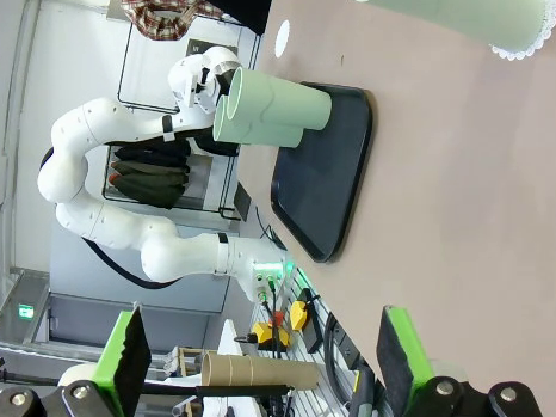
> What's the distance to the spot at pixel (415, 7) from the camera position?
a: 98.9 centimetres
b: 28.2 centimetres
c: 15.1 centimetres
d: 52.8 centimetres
b: 28.2 centimetres
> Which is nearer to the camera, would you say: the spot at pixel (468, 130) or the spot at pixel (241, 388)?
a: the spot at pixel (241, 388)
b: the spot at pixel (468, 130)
b: the spot at pixel (468, 130)
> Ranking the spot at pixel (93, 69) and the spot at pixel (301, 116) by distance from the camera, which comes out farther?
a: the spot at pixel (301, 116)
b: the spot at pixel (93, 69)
b: the spot at pixel (93, 69)
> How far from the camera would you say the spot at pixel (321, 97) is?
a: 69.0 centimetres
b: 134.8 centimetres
a: 69.0 centimetres
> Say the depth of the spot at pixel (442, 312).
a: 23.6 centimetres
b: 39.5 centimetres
b: 39.5 centimetres
